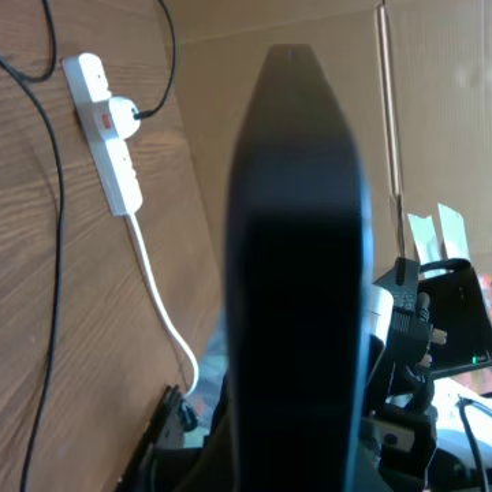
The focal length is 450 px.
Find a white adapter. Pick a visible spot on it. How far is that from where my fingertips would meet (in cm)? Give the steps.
Where the fingertips would meet: at (291, 404), depth ~ 9.5 cm
White adapter: at (105, 110), depth ~ 53.4 cm
Forward = object depth - fingertip depth = 53.4 - 9.5 = 43.9 cm
Right of the fingertips ~ -22.9 cm
Down from the fingertips ~ -19.9 cm
Distance = sqrt(forward**2 + right**2 + down**2) = sqrt(43.9**2 + (-22.9)**2 + (-19.9)**2) = 53.4 cm
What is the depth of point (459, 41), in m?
0.854
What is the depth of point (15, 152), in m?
0.432
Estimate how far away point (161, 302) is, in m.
0.721
